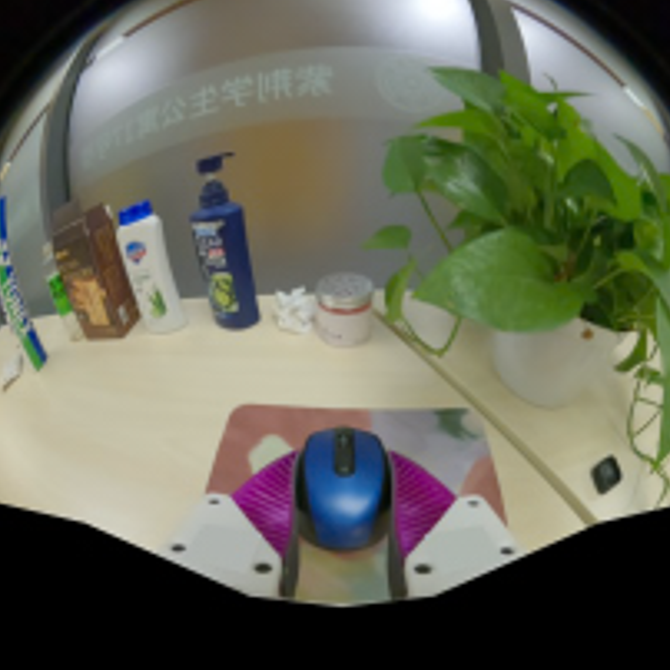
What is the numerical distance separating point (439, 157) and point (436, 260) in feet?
1.163

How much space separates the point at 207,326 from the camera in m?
0.409

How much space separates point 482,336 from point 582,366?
0.581 ft

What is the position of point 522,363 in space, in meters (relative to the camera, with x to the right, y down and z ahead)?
(0.199, 0.029, 0.262)

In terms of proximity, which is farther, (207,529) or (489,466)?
(489,466)

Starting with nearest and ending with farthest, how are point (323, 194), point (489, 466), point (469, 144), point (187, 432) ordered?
point (469, 144), point (489, 466), point (187, 432), point (323, 194)

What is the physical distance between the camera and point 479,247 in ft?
0.445

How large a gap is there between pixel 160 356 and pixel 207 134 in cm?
38.8

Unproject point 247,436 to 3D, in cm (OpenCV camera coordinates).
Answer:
(-8.4, 9.6, 25.6)

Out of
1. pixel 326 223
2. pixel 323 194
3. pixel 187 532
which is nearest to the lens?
pixel 187 532

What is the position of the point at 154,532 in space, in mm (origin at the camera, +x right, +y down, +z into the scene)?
(-160, 169, 166)

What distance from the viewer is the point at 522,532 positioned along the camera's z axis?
0.528 ft

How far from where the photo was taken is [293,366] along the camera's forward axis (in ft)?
1.107

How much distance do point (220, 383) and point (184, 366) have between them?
68 mm

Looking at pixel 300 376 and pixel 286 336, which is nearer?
pixel 300 376

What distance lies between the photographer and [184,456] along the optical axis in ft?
0.775

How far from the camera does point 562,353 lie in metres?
0.212

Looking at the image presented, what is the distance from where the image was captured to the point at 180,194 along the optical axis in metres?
0.447

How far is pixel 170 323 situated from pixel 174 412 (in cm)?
16.6

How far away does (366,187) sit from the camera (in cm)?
44.4

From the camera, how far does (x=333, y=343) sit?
1.184 ft

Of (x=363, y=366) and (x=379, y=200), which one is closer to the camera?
(x=363, y=366)

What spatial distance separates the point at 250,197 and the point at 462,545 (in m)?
0.535
